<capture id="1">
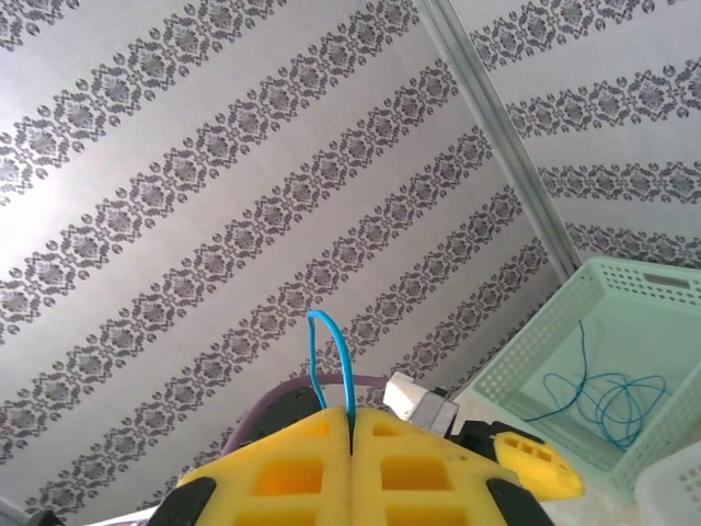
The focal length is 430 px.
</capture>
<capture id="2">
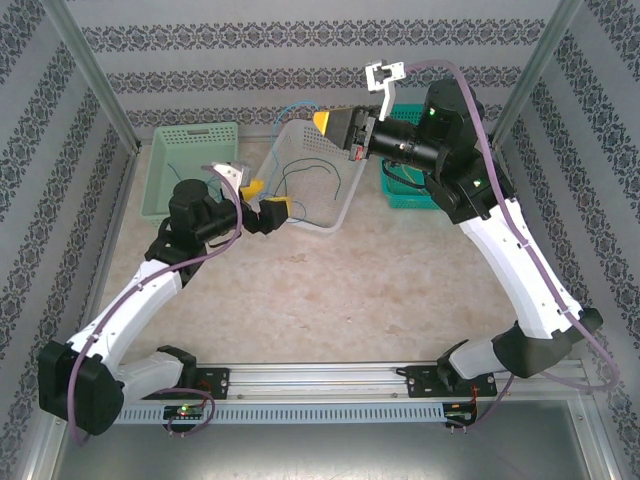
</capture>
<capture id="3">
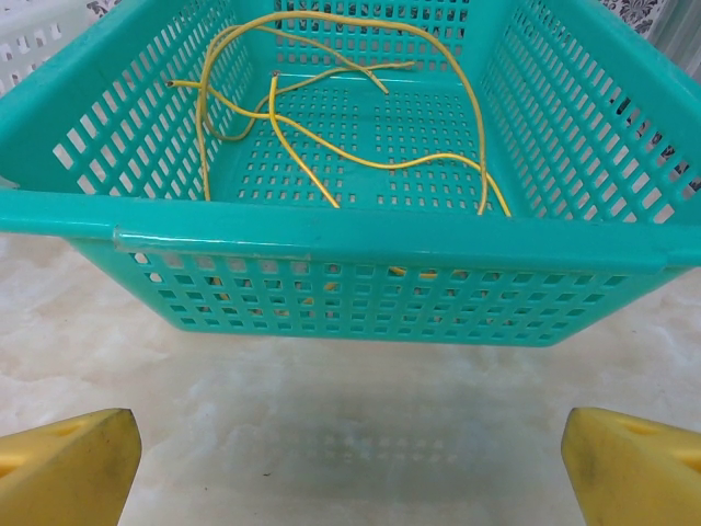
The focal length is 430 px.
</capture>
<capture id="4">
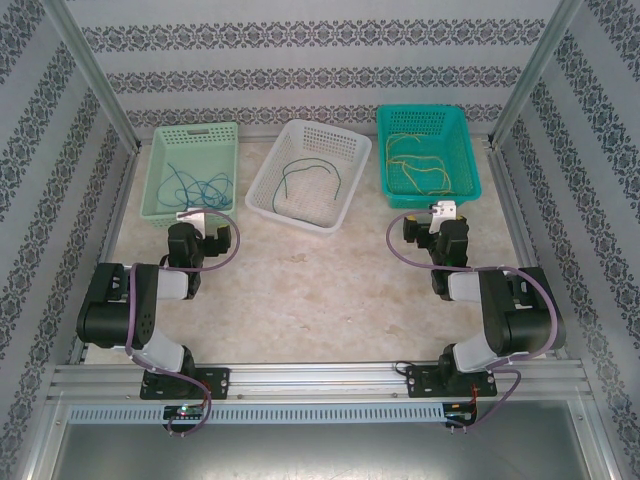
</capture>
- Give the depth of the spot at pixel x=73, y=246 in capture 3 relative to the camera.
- 13.4 cm
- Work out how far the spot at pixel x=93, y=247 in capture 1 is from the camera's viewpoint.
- 61.5 cm
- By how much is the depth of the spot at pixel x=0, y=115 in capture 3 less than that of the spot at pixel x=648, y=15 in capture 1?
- 34.1 cm
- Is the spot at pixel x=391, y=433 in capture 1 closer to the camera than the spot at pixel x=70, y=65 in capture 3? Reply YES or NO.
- YES
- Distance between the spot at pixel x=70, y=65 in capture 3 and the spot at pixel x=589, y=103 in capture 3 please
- 24.4 cm
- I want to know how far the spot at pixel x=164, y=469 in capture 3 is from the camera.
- 16.5 cm
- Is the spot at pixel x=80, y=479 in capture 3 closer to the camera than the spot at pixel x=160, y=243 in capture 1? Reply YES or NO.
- YES
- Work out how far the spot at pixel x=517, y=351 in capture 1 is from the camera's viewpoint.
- 72.4 cm
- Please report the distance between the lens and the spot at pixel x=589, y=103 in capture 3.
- 22.7 cm
